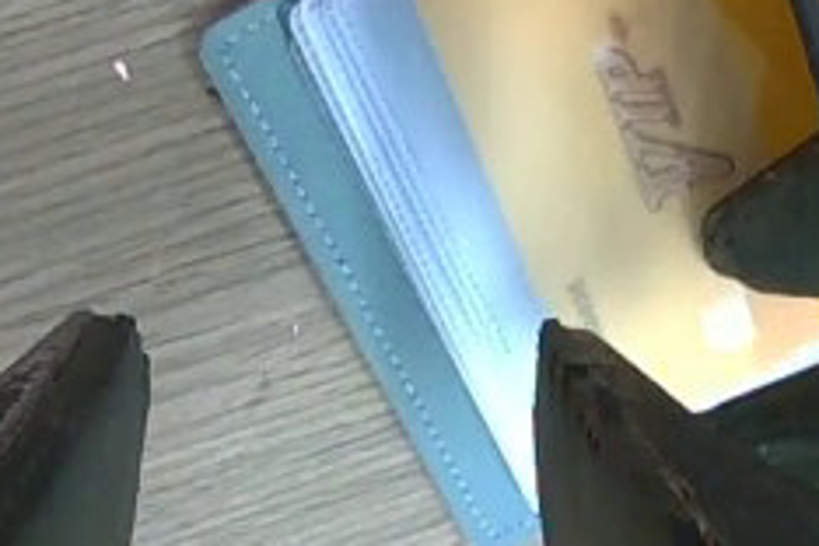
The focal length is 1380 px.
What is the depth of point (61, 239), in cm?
21.1
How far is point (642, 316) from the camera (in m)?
0.221
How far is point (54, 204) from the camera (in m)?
0.209
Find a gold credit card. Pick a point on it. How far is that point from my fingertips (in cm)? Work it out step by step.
Where the fingertips would meet: at (333, 362), depth ≈ 14.9 cm
Gold credit card: at (621, 47), depth ≈ 21.0 cm
Ahead = object depth - fingertip depth = 21.0 - 14.9 = 6.1 cm
Right of the fingertips ≈ 4.3 cm
Down from the fingertips ≈ -4.0 cm
Distance = sqrt(ahead^2 + right^2 + down^2) = sqrt(6.1^2 + 4.3^2 + (-4.0)^2) = 8.5 cm
